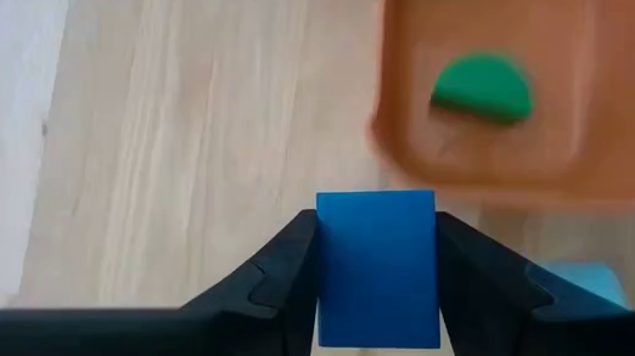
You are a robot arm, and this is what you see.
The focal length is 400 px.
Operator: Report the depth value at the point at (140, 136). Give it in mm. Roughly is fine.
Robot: 212 millimetres
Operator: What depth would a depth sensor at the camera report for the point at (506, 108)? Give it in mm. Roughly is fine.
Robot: 154 millimetres
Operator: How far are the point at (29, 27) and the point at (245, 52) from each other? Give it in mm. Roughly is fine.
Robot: 132 millimetres
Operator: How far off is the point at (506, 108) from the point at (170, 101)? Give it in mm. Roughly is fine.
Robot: 164 millimetres
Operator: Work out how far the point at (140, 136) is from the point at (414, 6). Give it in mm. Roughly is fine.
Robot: 155 millimetres
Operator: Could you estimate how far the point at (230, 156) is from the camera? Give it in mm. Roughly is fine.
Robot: 202 millimetres
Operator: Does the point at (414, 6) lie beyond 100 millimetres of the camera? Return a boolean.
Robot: true
